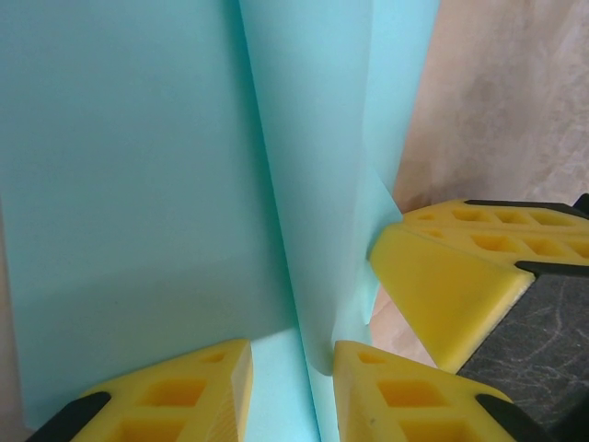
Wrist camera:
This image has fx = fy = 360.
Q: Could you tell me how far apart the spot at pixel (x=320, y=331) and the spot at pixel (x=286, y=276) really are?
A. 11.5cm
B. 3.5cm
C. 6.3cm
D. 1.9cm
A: D
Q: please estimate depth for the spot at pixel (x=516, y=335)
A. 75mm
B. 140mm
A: A
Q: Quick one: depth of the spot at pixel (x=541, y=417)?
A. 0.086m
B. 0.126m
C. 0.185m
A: A
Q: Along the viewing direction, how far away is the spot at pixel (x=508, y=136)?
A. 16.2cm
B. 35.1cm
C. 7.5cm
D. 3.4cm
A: A
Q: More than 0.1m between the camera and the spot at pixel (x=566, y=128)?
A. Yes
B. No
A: A
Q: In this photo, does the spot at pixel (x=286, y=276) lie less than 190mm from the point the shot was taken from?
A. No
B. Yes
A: B
